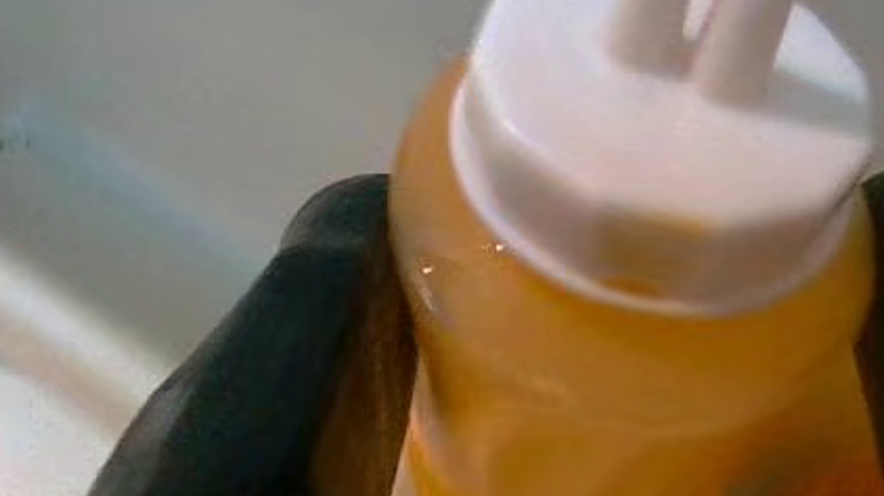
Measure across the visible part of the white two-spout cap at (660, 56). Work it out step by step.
True size ~ 3.3 cm
Edges: (492, 1), (870, 126)
Apparent size = sqrt((870 - 492)**2 + (126 - 1)**2) = 398 px
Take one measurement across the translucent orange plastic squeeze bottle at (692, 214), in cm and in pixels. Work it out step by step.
True size ~ 4.2 cm
Edges: (392, 214), (866, 214)
Apparent size = 866 - 392 = 474 px
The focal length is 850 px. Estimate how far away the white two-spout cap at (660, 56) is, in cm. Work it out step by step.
Distance = focal length * true size / apparent size = 850 * 3.3 / 398 = 7.0 cm
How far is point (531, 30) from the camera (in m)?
0.069
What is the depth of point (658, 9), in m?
0.066
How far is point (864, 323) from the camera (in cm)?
8.3
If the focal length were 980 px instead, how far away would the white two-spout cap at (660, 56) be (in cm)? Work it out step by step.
Distance = focal length * true size / apparent size = 980 * 3.3 / 398 = 8.1 cm
